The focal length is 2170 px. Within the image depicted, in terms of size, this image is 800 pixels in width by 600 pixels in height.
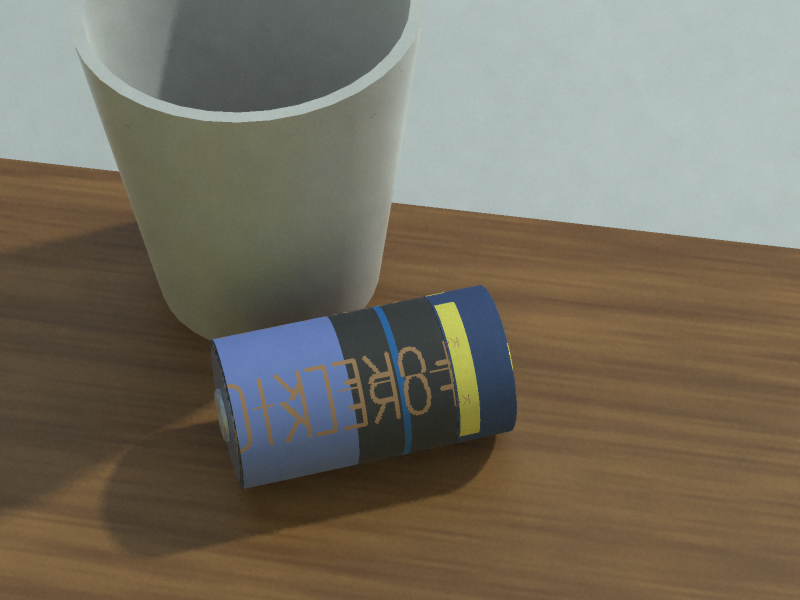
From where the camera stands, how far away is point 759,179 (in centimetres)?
54.0

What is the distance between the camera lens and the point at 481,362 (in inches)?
18.13

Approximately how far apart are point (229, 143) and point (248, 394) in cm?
5.3

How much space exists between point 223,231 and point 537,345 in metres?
0.083

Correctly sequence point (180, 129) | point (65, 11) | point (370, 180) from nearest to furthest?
point (180, 129)
point (370, 180)
point (65, 11)

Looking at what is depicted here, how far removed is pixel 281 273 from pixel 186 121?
5.4 cm

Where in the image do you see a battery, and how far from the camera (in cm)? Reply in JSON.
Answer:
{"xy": [363, 385], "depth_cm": 45.6}

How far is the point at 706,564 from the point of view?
45.9cm

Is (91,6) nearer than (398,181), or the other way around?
(91,6)

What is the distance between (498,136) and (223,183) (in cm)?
11.9

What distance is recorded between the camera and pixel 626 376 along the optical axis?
495 mm

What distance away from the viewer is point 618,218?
20.93 inches

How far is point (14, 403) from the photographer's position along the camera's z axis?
1.617 ft

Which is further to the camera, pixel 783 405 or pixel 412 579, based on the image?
pixel 783 405

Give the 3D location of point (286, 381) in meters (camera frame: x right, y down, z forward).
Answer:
(-0.024, 0.017, 0.454)

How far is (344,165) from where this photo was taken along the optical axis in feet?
1.501

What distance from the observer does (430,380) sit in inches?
18.06

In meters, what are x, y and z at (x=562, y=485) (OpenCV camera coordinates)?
(0.036, 0.041, 0.474)
